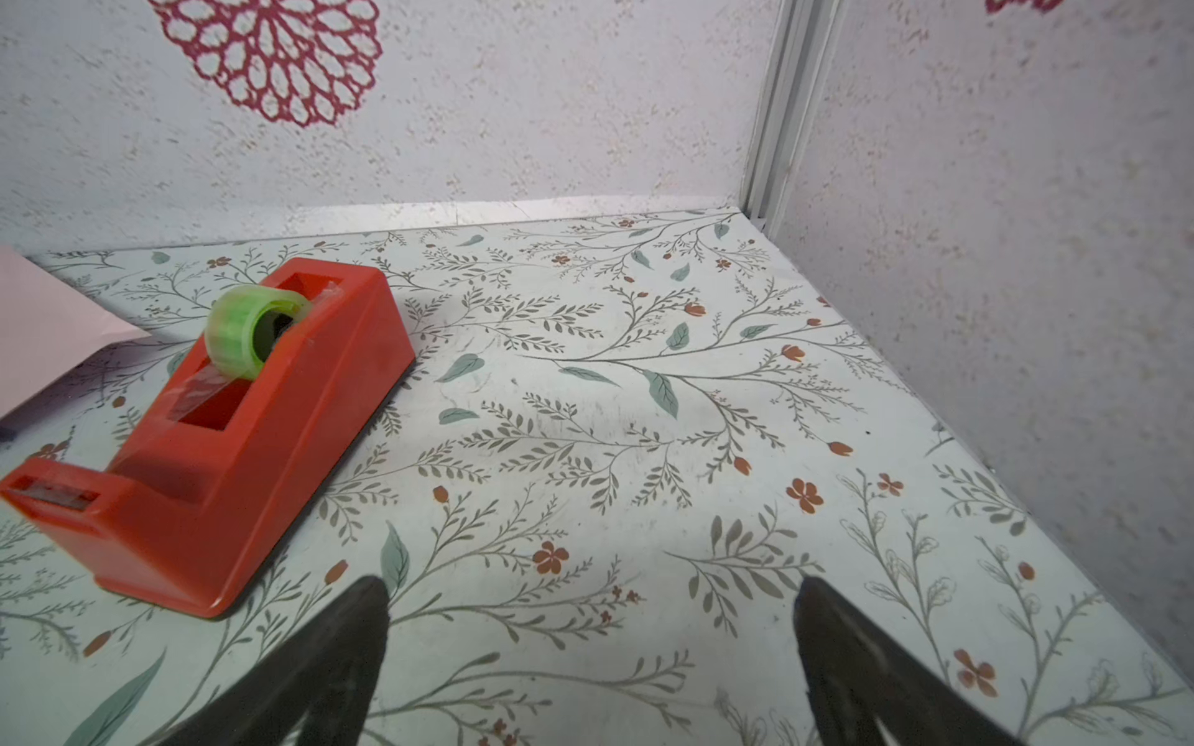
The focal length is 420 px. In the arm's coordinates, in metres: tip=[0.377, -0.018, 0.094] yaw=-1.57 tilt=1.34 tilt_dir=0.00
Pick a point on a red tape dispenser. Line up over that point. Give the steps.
Red tape dispenser: at (176, 521)
Spot straight below the gripper: (594, 707)
Error right in the picture ≈ -0.145 m
Error up in the picture ≈ 0.039 m
Picture right, in the arm's axes = (cos(yaw), sin(yaw)) = (cos(-1.57), sin(-1.57)) = (0.001, -1.000)
Picture up, in the arm's axes = (-sin(yaw), cos(yaw)) = (1.000, 0.001)
Move = error right · picture right + error up · picture up = -0.145 · (0.001, -1.000) + 0.039 · (1.000, 0.001) = (0.039, 0.145) m
New position = tip + move = (0.377, -0.018) + (0.039, 0.145) = (0.416, 0.127) m
Length of the move = √(0.039² + 0.145²) = 0.150 m
Lined up before moving (within 0.02 m)? 0.150 ≥ 0.02, so no
